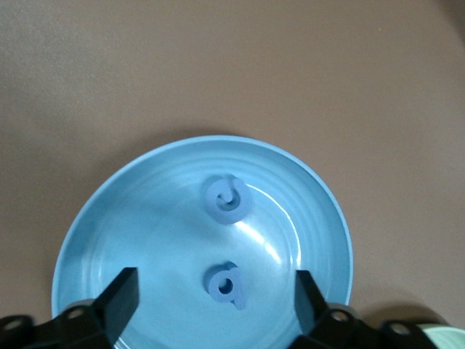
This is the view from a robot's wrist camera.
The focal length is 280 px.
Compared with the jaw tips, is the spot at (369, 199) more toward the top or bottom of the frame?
Top

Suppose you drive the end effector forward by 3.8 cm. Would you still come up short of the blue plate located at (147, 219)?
No

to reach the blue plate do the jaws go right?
No

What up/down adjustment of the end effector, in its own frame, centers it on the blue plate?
3.2 cm up

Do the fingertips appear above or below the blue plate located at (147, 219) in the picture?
Below

